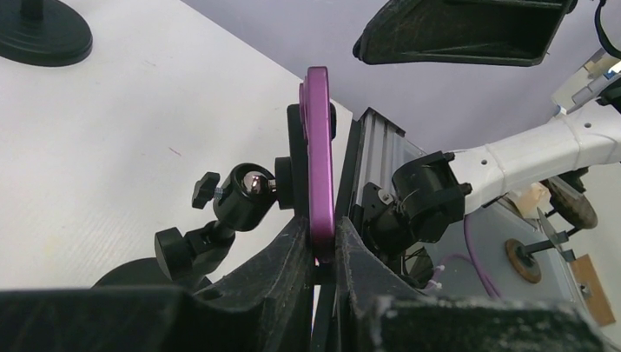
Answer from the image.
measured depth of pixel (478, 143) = 30.1 in
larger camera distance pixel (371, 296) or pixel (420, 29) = pixel (420, 29)
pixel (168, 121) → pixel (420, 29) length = 15.0 in
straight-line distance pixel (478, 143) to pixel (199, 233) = 27.5 in
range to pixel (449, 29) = 5.6 in
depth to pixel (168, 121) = 18.0 in
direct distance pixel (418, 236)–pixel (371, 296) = 15.0 in
